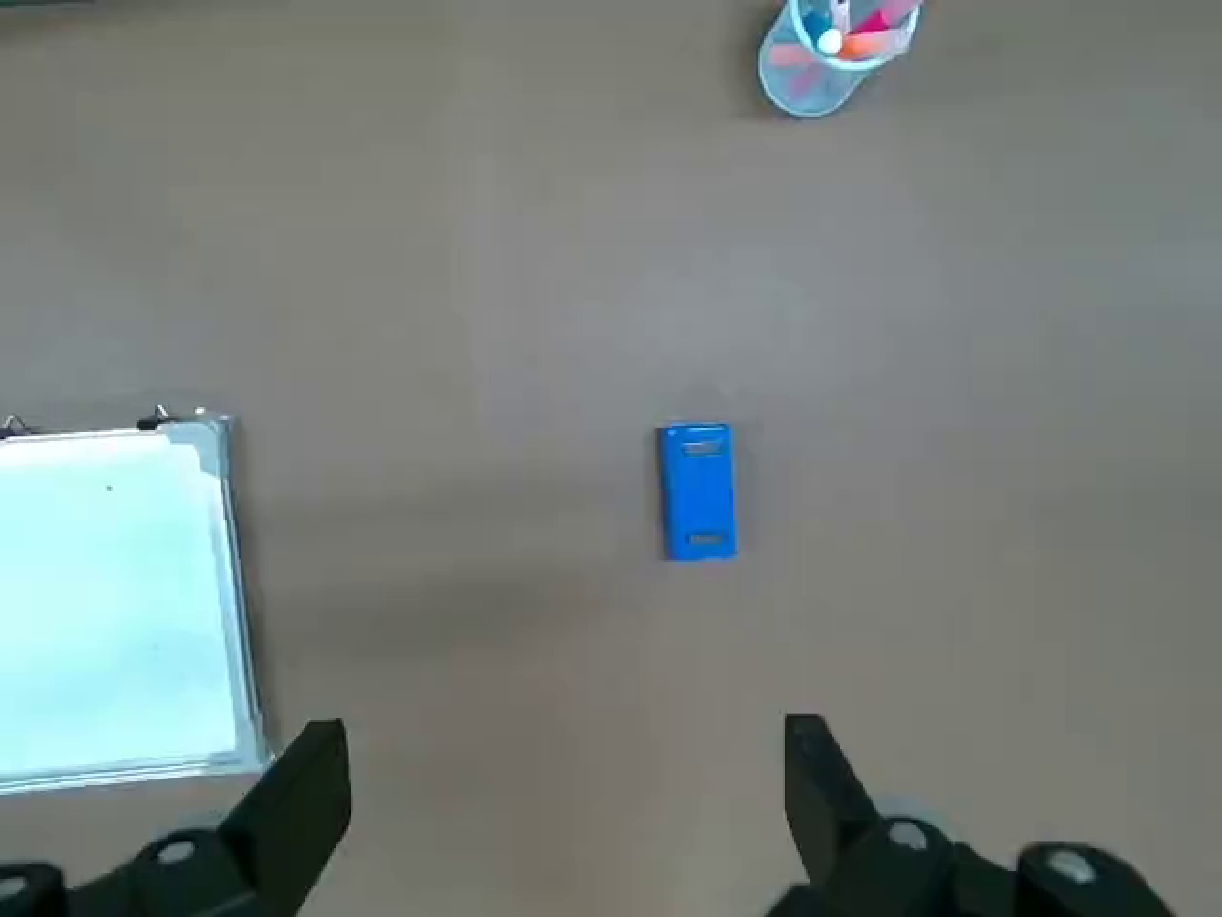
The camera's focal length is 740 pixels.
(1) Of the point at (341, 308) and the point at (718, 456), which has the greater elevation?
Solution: The one that's higher is the point at (718, 456).
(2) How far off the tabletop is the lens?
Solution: The lens's height over the tabletop is 60.8 cm.
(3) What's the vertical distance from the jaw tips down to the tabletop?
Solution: To bring its tips level with the tabletop, the hand must descend 45.8 cm.
